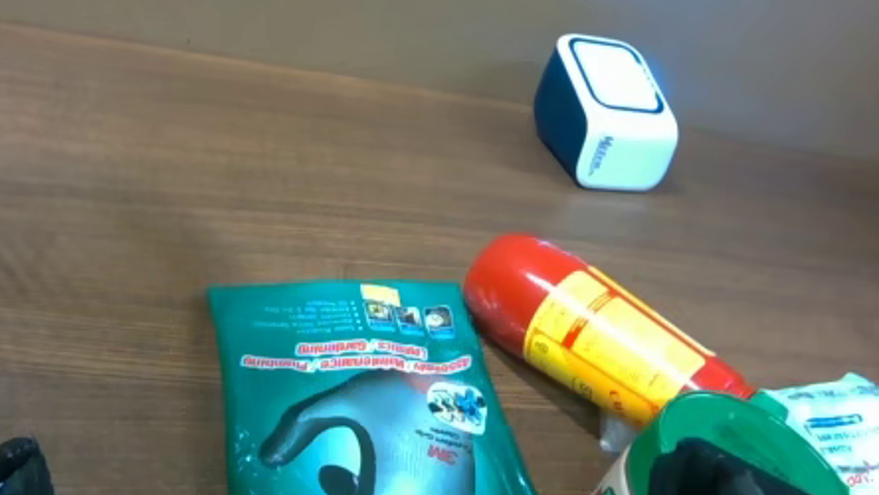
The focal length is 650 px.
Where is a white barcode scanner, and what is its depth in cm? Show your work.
Position in the image: (604, 115)
Opposite edges: (534, 104), (676, 124)
Size in pixels = sqrt((676 - 534)^2 + (124 - 104)^2) = 143 px
Actual size: about 12.0 cm
Depth = focal length * actual size / size in pixels = 650 * 12.0 / 143 = 54.5 cm
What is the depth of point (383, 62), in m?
0.609
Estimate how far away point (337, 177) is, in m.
0.465
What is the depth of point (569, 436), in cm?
31.8
